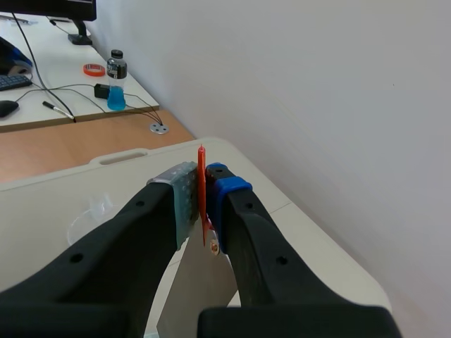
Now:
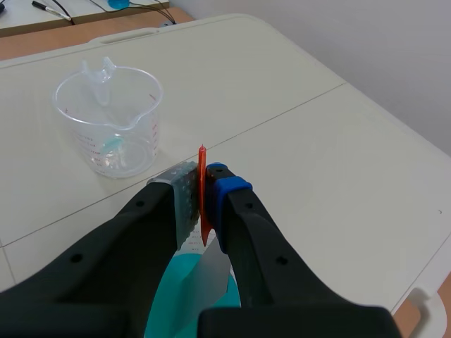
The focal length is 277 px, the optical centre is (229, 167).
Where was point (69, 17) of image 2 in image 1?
[72, 117]
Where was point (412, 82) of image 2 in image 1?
[345, 201]
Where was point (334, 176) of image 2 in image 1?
hidden
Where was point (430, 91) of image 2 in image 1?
[357, 210]
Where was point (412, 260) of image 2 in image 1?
out of view
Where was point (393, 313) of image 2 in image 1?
out of view
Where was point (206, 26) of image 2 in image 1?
[185, 149]
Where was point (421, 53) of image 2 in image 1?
[348, 182]
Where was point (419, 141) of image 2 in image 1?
[344, 256]
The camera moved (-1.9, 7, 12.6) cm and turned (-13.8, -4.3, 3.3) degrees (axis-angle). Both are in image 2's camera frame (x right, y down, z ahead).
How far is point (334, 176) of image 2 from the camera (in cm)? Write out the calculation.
Match in image 1: hidden, so can't triangulate
Estimated depth ~ 35.4 cm
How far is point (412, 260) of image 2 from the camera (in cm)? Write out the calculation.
Match in image 1: out of view, so can't triangulate
Estimated depth ~ 30.1 cm
